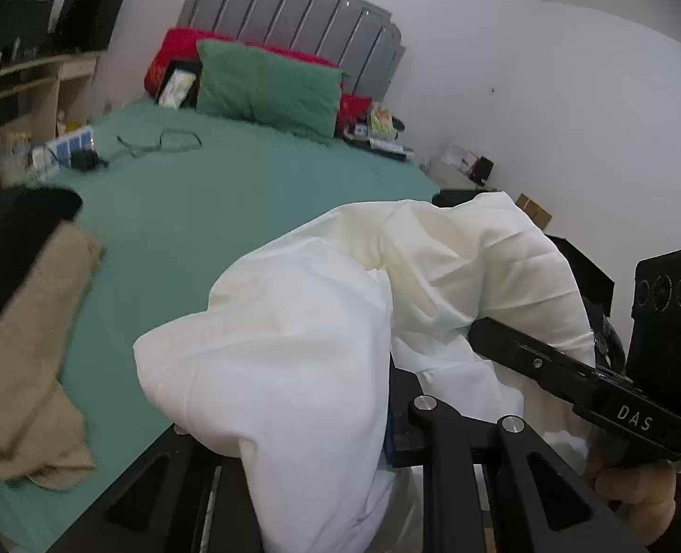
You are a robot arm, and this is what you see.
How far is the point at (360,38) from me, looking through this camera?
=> 5ft
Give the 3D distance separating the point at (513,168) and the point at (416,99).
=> 3ft
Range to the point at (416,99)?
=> 6ft
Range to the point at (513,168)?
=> 7ft
